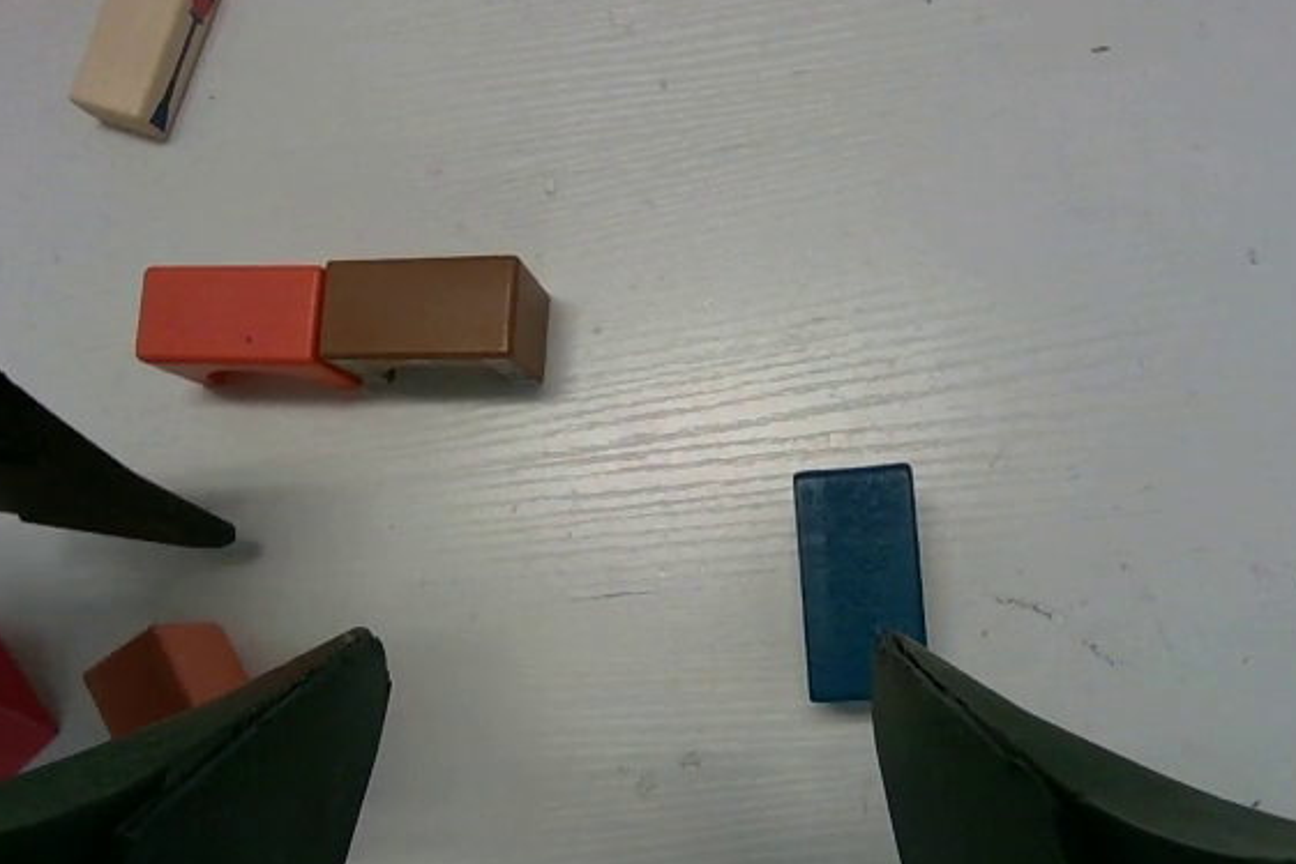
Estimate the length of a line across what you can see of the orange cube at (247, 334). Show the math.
True size ≈ 3.1 cm
Opposite edges: (247, 268), (247, 374)
Size in the image = 374 - 268 = 106 px
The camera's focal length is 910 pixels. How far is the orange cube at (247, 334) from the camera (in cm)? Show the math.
Depth = focal length · true size / size in the image = 910 · 3.1 / 106 = 26.6 cm
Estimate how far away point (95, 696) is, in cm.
26.5
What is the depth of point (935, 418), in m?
0.255
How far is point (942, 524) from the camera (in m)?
0.252
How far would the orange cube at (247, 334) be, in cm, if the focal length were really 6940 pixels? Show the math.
Depth = focal length · true size / size in the image = 6940 · 3.1 / 106 = 203.0 cm
